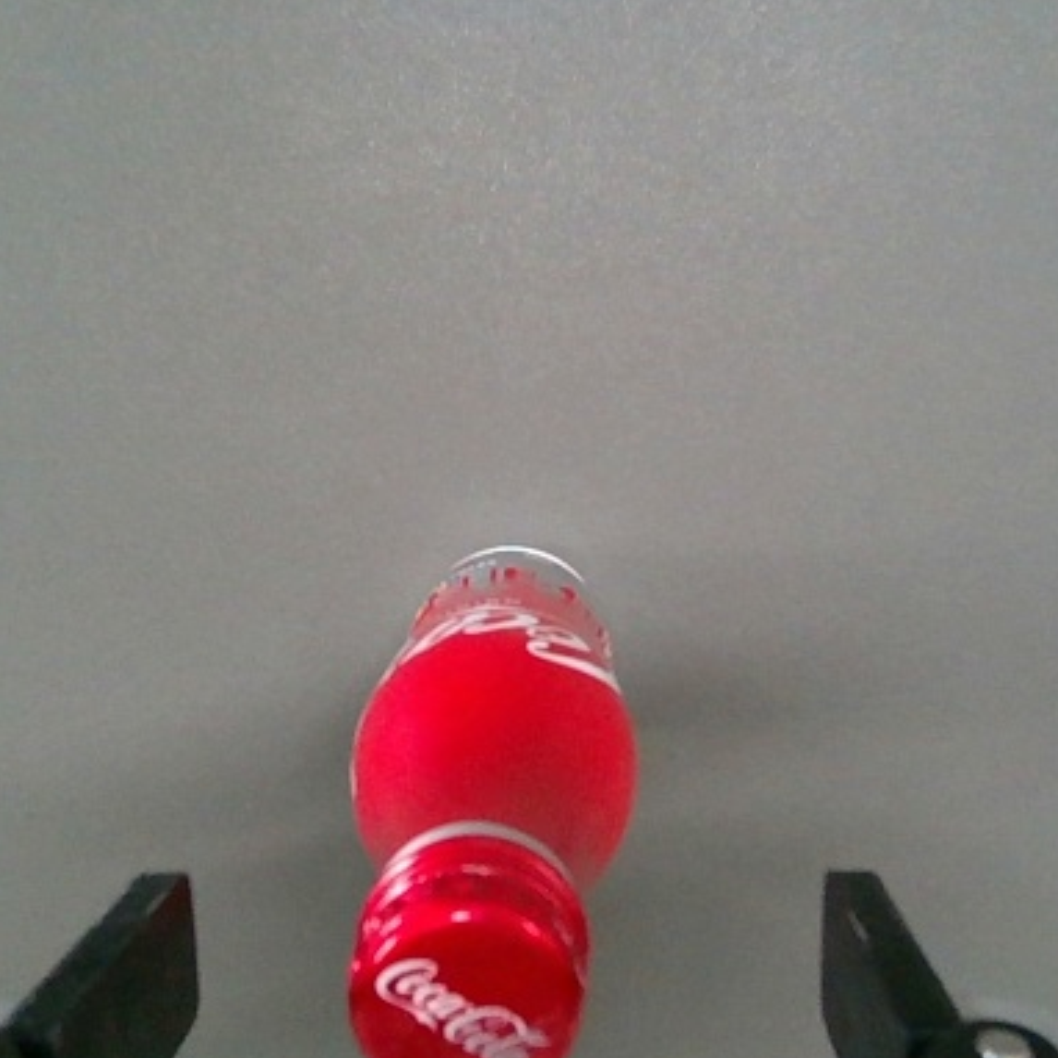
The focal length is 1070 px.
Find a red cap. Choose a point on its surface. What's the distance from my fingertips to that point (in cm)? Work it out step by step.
Where the fingertips would meet: pixel (497, 891), depth ≈ 15.5 cm
Red cap: pixel (469, 979), depth ≈ 11.1 cm
Ahead = object depth − fingertip depth = 11.1 − 15.5 = -4.4 cm
Right of the fingertips ≈ 0.0 cm
Down from the fingertips ≈ -0.6 cm
Distance = √(ahead² + right² + down²) = √((-4.4)² + 0.0² + (-0.6)²) = 4.4 cm
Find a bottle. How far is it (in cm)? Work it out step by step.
Position in the image: (491, 774)
Edge pixels: (357, 827), (623, 831)
Apparent size = √((623 − 357)² + (831 − 827)²) = 266 px
Real size ≈ 4.2 cm
Depth = focal length × real size ÷ apparent size = 1070 × 4.2 ÷ 266 = 16.9 cm
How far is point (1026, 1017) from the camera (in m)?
0.310
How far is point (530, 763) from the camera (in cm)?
15.7
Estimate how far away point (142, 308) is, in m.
0.283
